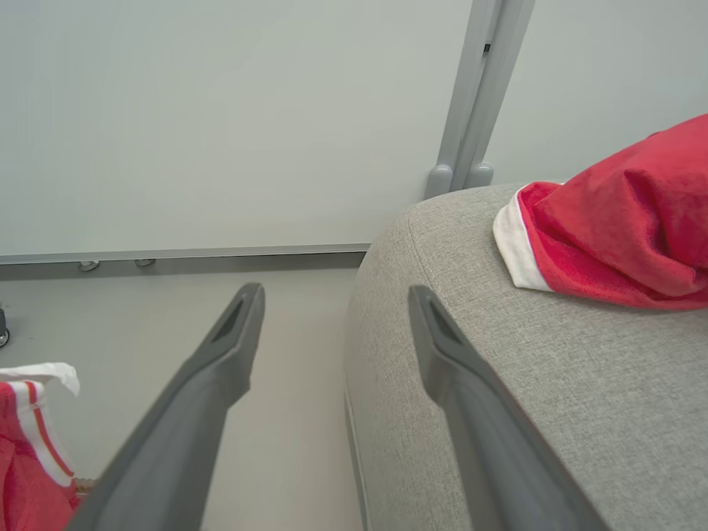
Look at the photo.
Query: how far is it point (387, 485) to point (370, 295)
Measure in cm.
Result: 14.3 cm.
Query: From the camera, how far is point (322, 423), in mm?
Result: 503 mm.
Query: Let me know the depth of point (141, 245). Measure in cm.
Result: 61.9 cm.
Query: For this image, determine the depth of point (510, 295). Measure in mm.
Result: 233 mm.
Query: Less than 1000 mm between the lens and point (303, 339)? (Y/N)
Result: Y.
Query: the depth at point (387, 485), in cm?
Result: 24.9 cm.
